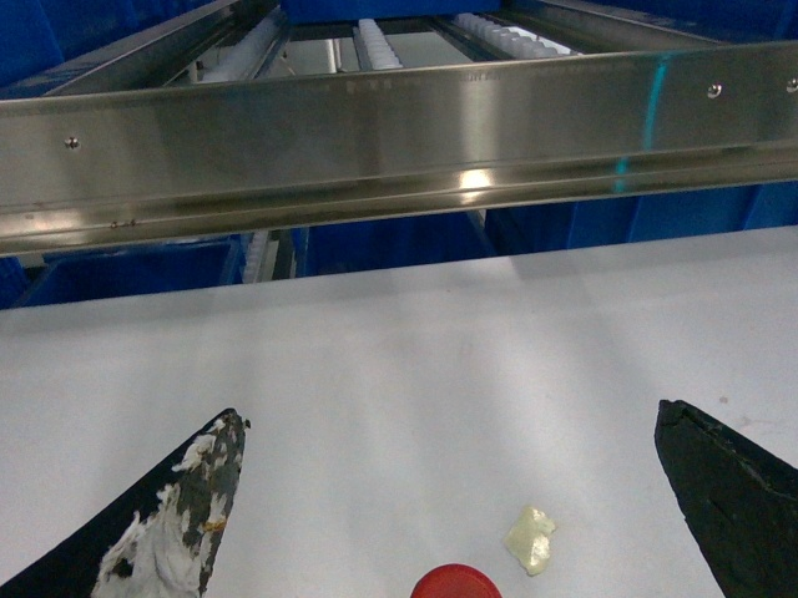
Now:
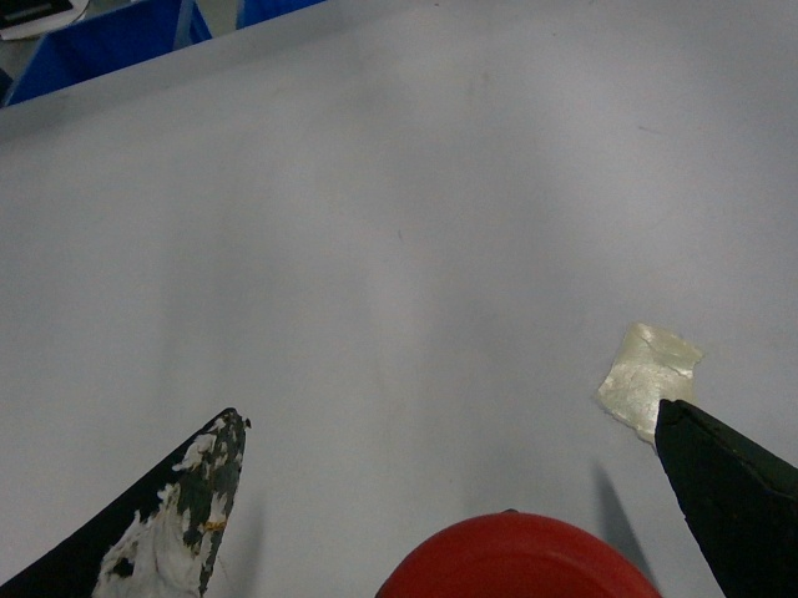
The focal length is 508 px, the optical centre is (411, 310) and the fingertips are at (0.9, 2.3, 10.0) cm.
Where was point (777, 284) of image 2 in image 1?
[597, 496]
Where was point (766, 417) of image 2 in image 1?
[584, 571]
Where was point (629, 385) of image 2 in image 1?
[520, 538]
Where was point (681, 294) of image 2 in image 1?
[552, 493]
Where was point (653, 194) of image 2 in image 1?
[547, 435]
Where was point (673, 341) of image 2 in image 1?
[544, 518]
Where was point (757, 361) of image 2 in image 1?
[580, 536]
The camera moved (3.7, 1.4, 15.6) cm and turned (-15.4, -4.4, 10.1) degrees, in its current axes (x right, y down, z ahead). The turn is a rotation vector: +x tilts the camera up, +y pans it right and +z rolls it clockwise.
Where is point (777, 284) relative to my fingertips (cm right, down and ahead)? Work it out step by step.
Match in image 1: (597, 496)
Lens distortion: small
Without the rotation = (597, 496) rotated by (15.4, 4.4, -10.1) degrees = (649, 319)
Disparity in x = 649 - 777 = -128 px
Pixels from centre = 649 - 411 = 238 px
Depth = (focal length * move right - pixels from centre * move ahead) / disparity = (508 * 3.7 - 238 * 15.6) / (-128) = (1879.6 - 3712.8) / (-128) = -1833.2 / (-128) = 14.3 cm
Right of the camera = (x - centre x) * depth / focal length = (777 - 411) * 14.3 / 508 = 10.3 cm
Down from the camera = (y - centre y) * depth / focal length = (284 - 310) * 14.3 / 508 = -0.7 cm
Offset = (right, down, depth) - fingertips = (10.3, -0.7, 14.3) - (0.9, 2.3, 10.0) = (9.4, -3.0, 4.3) cm
Is that point where the fingertips would close? no
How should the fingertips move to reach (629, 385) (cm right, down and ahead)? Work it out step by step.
Match in image 1: (520, 538)
Lens distortion: small
Without the rotation = (520, 538) rotated by (15.4, 4.4, -10.1) degrees = (577, 368)
Disparity in x = 577 - 629 = -52 px
Pixels from centre = 577 - 411 = 166 px
Depth = (focal length * move right - pixels from centre * move ahead) / disparity = (508 * 3.7 - 166 * 15.6) / (-52) = (1879.6 - 2589.6) / (-52) = -710 / (-52) = 13.7 cm
Right of the camera = (x - centre x) * depth / focal length = (629 - 411) * 13.7 / 508 = 5.9 cm
Down from the camera = (y - centre y) * depth / focal length = (385 - 310) * 13.7 / 508 = 2.0 cm
Offset = (right, down, depth) - fingertips = (5.9, 2.0, 13.7) - (0.9, 2.3, 10.0) = (5.0, -0.3, 3.7) cm
Is that point where the fingertips would close? no
